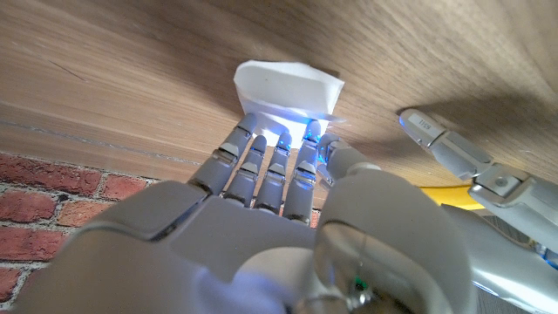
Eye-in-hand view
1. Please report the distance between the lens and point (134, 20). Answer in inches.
4.1 in.
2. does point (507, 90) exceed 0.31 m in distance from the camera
Nope.
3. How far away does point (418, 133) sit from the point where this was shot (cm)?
14.8 cm.
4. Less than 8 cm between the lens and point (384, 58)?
Nope.
